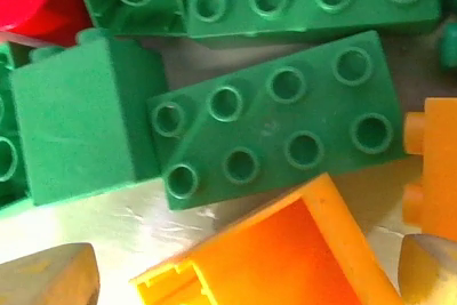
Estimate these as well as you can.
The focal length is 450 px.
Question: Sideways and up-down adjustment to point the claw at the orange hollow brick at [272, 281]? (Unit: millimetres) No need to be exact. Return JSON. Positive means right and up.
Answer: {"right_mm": 5, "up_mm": -8}

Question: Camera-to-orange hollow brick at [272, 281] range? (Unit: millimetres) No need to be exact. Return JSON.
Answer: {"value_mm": 98}

